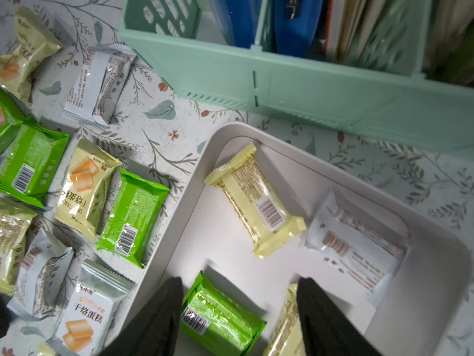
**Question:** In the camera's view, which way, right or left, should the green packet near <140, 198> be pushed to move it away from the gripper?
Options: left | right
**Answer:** left

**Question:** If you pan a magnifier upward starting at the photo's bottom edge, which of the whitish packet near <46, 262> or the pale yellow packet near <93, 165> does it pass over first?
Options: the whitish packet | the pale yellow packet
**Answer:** the whitish packet

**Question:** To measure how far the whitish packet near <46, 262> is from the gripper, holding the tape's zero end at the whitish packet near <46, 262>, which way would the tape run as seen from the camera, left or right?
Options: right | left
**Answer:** right

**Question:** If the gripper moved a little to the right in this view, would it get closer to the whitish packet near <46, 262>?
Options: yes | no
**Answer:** no

